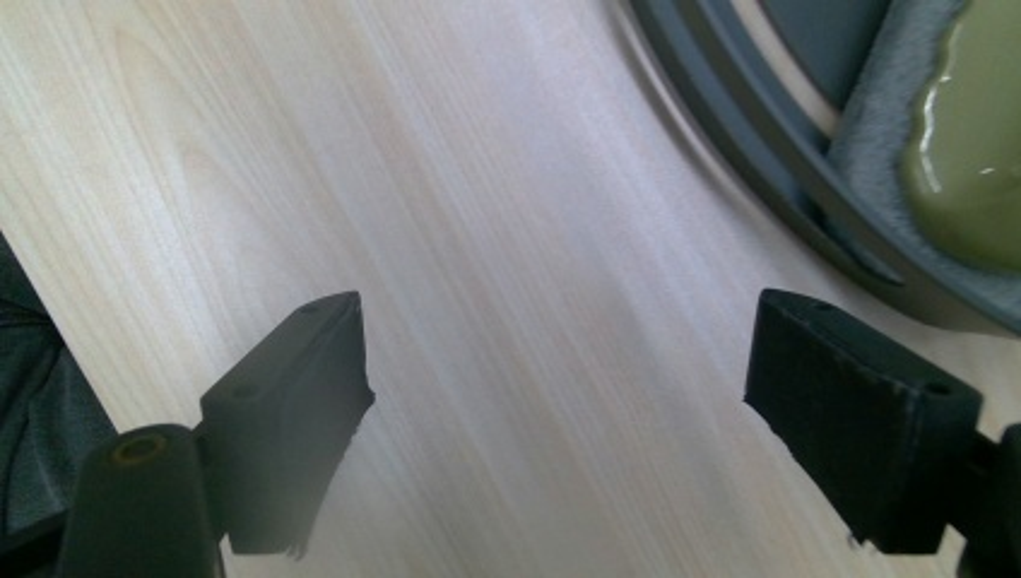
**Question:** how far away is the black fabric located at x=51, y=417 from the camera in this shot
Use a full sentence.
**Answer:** Measured from the camera, the black fabric located at x=51, y=417 is 25.8 centimeters away.

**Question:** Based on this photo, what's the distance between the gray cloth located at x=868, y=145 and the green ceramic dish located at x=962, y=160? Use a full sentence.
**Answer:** The straight-line distance between the gray cloth located at x=868, y=145 and the green ceramic dish located at x=962, y=160 is 2.0 centimeters.

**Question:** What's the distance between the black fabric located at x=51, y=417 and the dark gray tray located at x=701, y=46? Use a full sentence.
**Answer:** Going straight from the black fabric located at x=51, y=417 to the dark gray tray located at x=701, y=46 covers 32.8 centimeters.

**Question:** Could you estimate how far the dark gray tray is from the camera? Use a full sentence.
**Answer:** Seen from the camera, the dark gray tray lies at a depth of 13.0 centimeters.

